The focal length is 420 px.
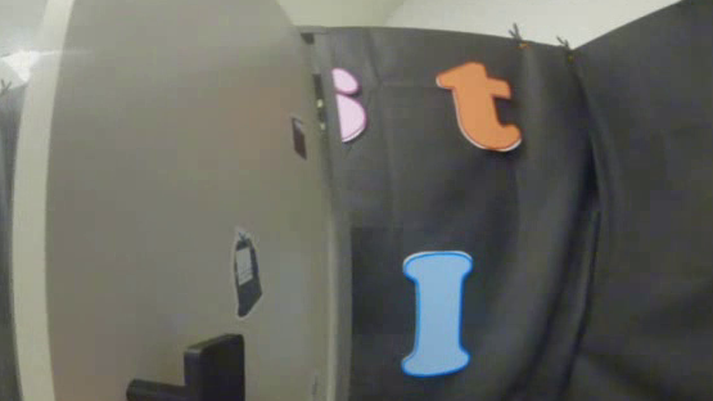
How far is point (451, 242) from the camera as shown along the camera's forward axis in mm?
880

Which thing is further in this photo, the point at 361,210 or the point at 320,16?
the point at 320,16

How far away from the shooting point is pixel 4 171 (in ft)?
2.859

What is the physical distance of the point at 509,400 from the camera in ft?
2.687

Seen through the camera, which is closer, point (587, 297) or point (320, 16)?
point (587, 297)

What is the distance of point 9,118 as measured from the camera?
0.933 meters

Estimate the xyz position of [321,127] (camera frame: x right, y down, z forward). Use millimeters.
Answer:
(-33, -90, 451)

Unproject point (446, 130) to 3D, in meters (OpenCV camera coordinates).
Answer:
(0.208, -0.186, 0.932)

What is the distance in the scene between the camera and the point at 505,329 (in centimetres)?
84.5

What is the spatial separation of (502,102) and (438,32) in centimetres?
25.4

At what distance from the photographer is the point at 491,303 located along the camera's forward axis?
2.818 ft

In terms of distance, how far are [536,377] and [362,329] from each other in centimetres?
43.9

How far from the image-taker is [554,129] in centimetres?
93.1

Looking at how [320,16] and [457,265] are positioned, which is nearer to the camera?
[457,265]

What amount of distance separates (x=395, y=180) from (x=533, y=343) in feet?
1.653

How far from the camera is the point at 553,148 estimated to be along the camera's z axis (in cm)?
91.9

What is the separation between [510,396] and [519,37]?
101.2cm

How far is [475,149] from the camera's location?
92.3cm

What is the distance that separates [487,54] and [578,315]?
2.365 ft

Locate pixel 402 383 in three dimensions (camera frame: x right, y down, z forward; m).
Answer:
(0.118, 0.432, 0.819)

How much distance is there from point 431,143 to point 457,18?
36.86 inches
